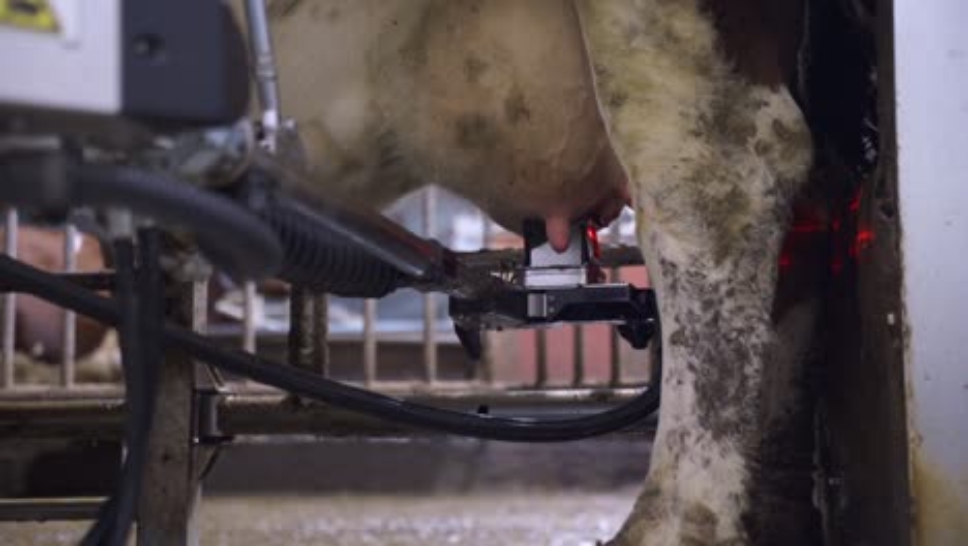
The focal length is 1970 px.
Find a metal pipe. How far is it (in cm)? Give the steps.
Position in the image: (358, 224)
Endpoints: (253, 160), (443, 274)
Size in pixels = √((443 − 253)² + (274 − 160)²) = 222 px
Actual size ≈ 25.8 cm
Depth = focal length × actual size / size in pixels = 1970 × 25.8 / 222 = 228.9 cm
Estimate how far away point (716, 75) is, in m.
2.313
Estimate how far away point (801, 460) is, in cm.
237.0
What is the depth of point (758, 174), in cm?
231.1
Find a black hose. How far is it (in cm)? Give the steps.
Position in the image: (325, 255)
Endpoints: (257, 214), (389, 292)
Size in pixels = √((389 − 257)² + (292 − 214)²) = 153 px
Actual size ≈ 17.1 cm
Depth = focal length × actual size / size in pixels = 1970 × 17.1 / 153 = 220.2 cm
